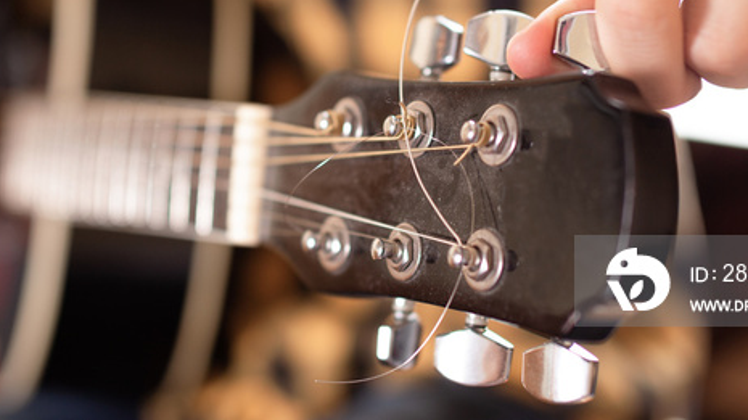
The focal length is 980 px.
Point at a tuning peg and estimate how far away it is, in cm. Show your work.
Position in the image: (560, 374)
Opposite edges: (523, 367), (597, 378)
Size in pixels = √((597 - 523)² + (378 - 367)²) = 75 px
Actual size ≈ 2.1 cm
Distance from the camera = focal length × actual size / size in pixels = 980 × 2.1 / 75 = 27.4 cm
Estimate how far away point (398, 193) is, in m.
0.328
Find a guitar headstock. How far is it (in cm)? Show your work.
Position in the image: (472, 198)
Opposite edges: (266, 198), (674, 185)
Size in pixels = √((674 - 266)² + (198 - 185)²) = 408 px
Actual size ≈ 12.5 cm
Distance from the camera = focal length × actual size / size in pixels = 980 × 12.5 / 408 = 30.0 cm
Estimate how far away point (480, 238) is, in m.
0.297
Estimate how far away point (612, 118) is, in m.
0.258
